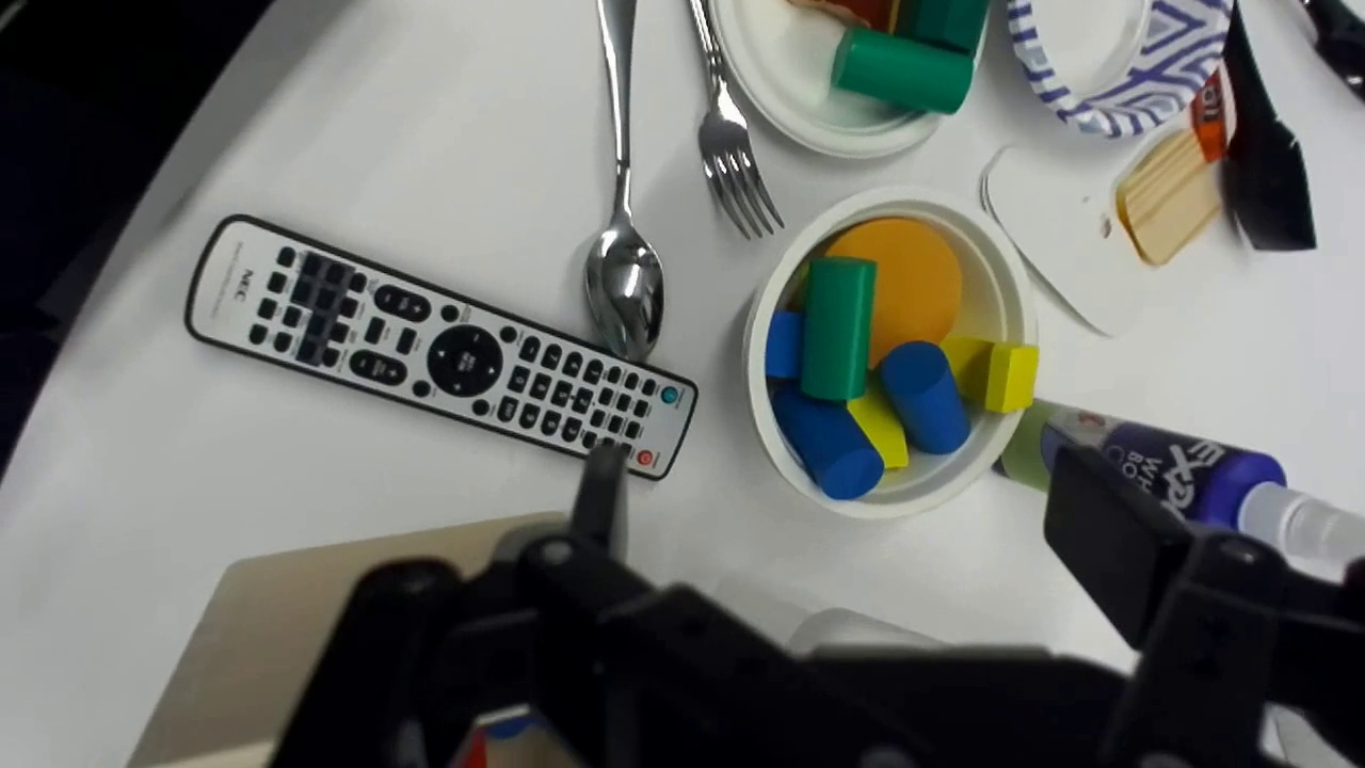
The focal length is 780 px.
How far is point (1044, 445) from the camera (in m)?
0.418
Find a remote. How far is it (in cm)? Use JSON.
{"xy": [443, 347], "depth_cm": 32.5}
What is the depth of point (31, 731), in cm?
31.5
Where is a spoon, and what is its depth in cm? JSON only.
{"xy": [627, 278], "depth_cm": 34.3}
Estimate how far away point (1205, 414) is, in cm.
51.7
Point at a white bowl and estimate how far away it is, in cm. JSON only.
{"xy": [1008, 288], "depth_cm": 37.6}
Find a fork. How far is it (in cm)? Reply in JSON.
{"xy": [728, 138], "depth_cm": 36.7}
